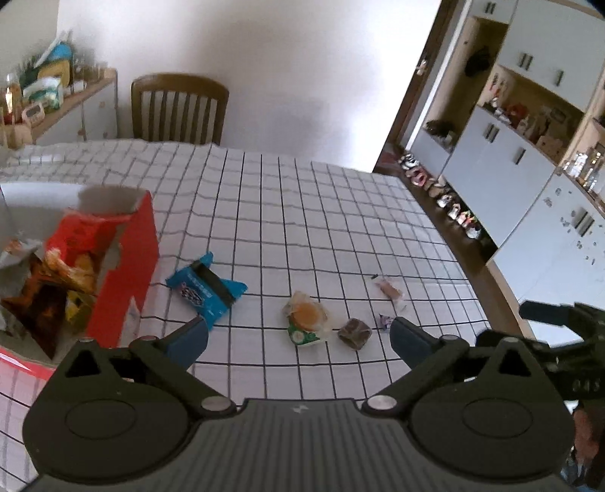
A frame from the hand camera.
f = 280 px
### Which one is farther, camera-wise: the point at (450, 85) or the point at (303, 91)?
the point at (450, 85)

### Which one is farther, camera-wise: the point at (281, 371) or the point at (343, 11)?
the point at (343, 11)

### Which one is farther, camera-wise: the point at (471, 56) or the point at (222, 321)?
the point at (471, 56)

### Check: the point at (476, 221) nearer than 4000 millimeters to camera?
yes

